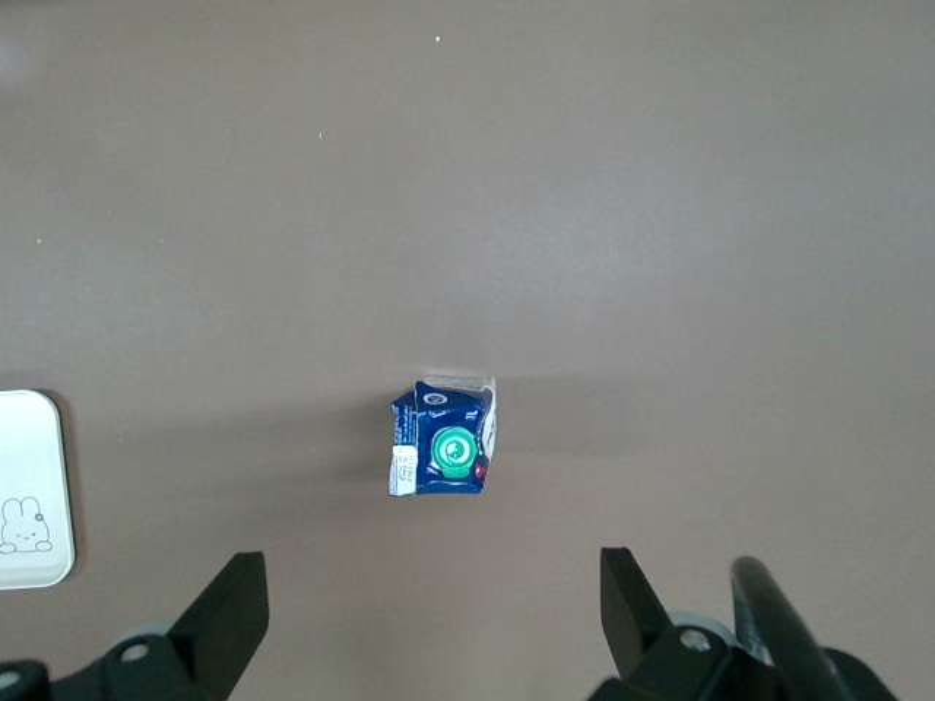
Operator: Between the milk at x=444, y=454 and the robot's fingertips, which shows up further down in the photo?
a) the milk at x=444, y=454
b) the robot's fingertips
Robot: b) the robot's fingertips
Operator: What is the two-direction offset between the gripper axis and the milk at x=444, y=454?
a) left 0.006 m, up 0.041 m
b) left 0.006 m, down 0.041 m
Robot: b) left 0.006 m, down 0.041 m
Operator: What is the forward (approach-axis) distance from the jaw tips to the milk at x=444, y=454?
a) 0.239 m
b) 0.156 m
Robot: a) 0.239 m
